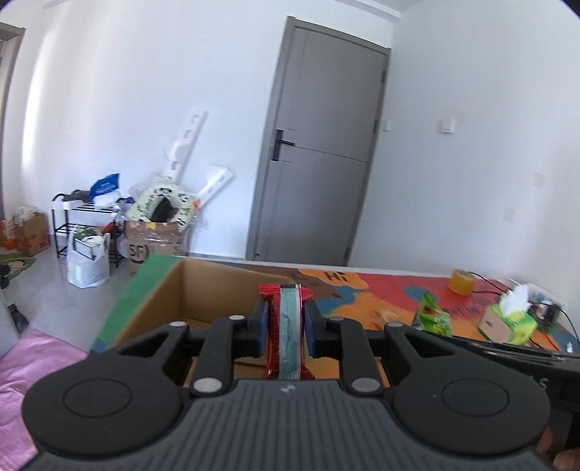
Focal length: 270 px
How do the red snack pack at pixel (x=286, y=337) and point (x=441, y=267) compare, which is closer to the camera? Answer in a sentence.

Checking the red snack pack at pixel (x=286, y=337) against point (x=441, y=267), the one with less depth is the red snack pack at pixel (x=286, y=337).

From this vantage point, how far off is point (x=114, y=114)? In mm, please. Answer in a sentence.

Point (x=114, y=114) appears at a camera distance of 1508mm.

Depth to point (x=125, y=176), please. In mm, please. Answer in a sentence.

From the lens, point (x=125, y=176) is about 1689mm away.

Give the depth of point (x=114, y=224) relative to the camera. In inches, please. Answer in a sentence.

Measured from the camera, point (x=114, y=224) is 63.6in away.

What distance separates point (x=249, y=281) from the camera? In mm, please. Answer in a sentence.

Relative to the camera, point (x=249, y=281) sits at a depth of 343mm.

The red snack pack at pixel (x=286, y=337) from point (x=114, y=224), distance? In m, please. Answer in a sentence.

The distance from the red snack pack at pixel (x=286, y=337) to point (x=114, y=224) is 1.935m.

